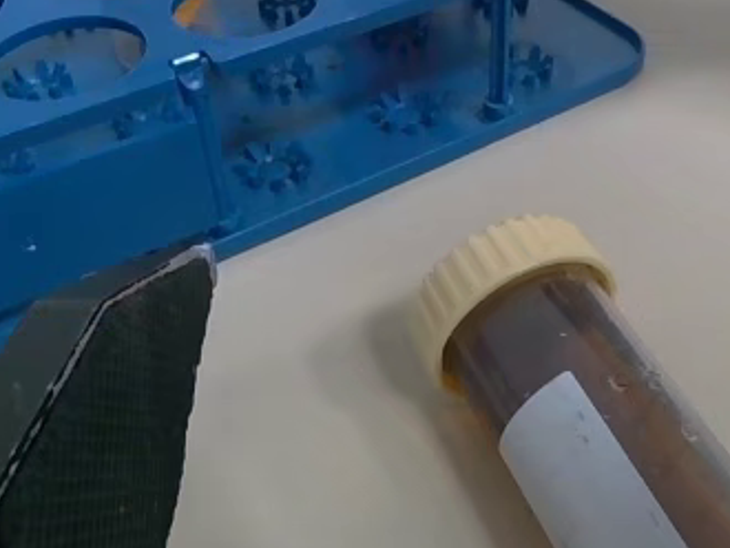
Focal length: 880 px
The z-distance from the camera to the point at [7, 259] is 16.2 cm.
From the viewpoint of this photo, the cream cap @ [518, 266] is 13.6 cm away.
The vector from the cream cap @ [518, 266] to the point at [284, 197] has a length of 7.0 cm.
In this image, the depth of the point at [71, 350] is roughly 7.1 cm.
